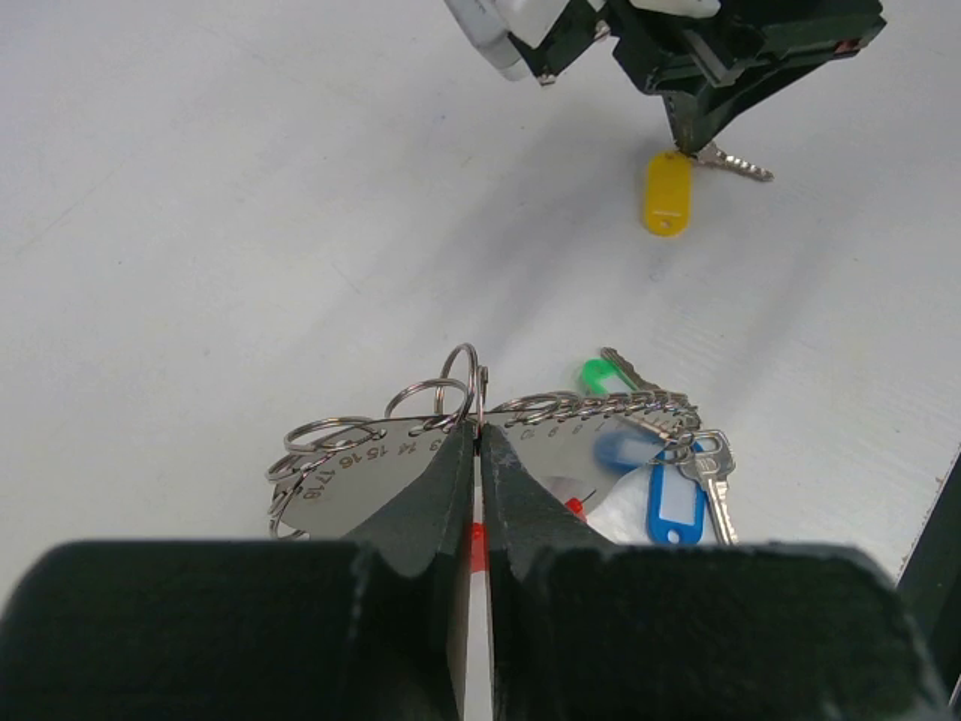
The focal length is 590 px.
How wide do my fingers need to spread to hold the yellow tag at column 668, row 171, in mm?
22
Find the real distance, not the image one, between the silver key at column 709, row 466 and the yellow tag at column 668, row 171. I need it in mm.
152
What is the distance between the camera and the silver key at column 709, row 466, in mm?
243
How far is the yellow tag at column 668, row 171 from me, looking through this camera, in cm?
30.0
